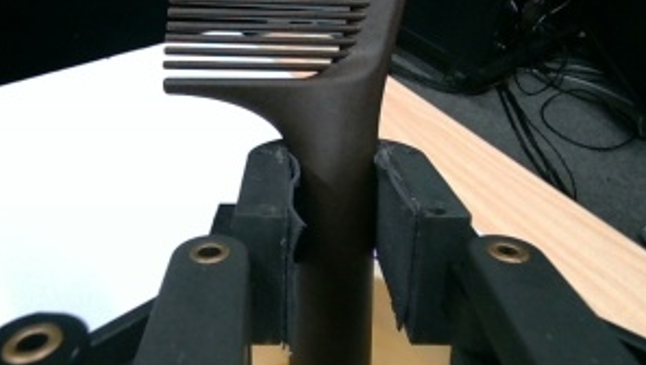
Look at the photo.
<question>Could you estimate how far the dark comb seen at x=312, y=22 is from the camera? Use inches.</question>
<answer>It's roughly 3.7 in from the lens.</answer>
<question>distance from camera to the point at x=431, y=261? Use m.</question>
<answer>Estimated at 0.077 m.</answer>
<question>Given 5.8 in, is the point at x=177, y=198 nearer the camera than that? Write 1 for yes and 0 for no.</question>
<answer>0</answer>
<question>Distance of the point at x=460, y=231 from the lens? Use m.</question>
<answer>0.075 m.</answer>
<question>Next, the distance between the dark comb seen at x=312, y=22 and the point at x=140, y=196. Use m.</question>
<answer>They're about 0.222 m apart.</answer>
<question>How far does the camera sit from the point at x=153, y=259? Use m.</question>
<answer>Roughly 0.253 m.</answer>
